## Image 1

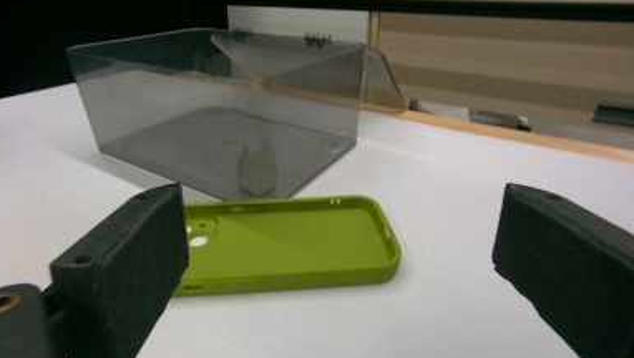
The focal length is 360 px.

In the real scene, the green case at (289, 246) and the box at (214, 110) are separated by 10.2 centimetres, point to point.
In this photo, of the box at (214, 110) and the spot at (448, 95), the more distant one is the spot at (448, 95).
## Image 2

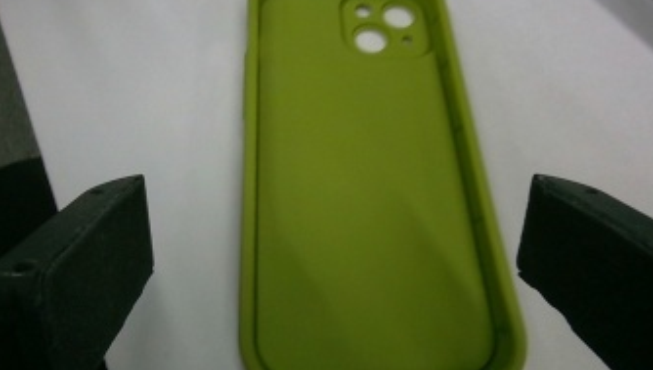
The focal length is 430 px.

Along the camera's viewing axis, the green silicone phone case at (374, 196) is 14.4 centimetres out.
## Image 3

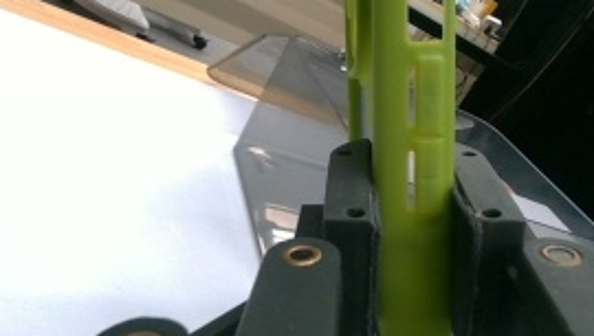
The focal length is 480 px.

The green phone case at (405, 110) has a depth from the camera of 8.5 centimetres.
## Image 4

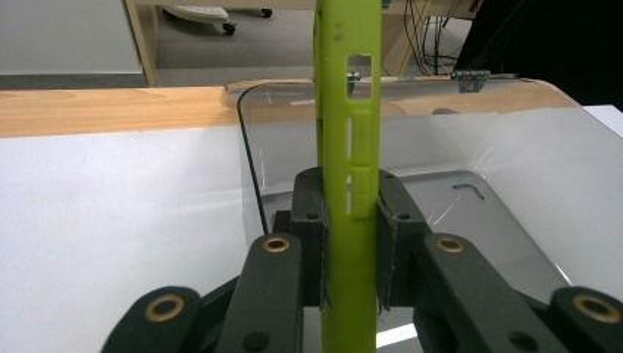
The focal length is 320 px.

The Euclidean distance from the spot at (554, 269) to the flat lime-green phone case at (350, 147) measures 24.4 centimetres.
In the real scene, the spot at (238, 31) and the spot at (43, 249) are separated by 181.3 centimetres, point to point.
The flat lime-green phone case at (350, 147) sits 8.8 centimetres from the camera.
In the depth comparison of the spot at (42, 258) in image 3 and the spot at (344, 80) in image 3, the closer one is the spot at (42, 258) in image 3.
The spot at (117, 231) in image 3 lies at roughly 24.9 centimetres from the camera.
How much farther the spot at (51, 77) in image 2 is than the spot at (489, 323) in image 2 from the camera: 2.1 centimetres.
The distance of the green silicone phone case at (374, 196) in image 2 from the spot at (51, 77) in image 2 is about 12.8 centimetres.
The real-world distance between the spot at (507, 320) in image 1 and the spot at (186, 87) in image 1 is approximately 23.5 centimetres.
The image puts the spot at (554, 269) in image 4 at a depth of 24.0 centimetres.
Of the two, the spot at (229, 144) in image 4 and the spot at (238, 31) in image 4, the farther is the spot at (238, 31) in image 4.
